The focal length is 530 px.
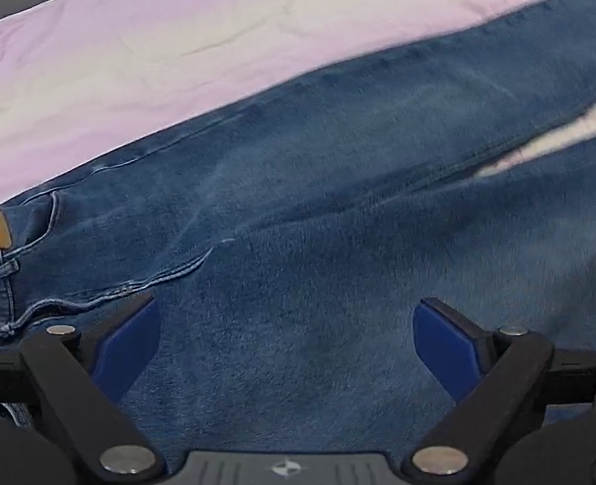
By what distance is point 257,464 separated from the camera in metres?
0.066

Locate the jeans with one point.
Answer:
(355,159)

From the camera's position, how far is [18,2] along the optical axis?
1.093 metres

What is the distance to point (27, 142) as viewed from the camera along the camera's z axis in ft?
1.980

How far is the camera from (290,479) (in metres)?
0.064

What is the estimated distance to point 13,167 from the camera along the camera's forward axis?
0.573m

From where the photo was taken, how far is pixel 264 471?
65 mm
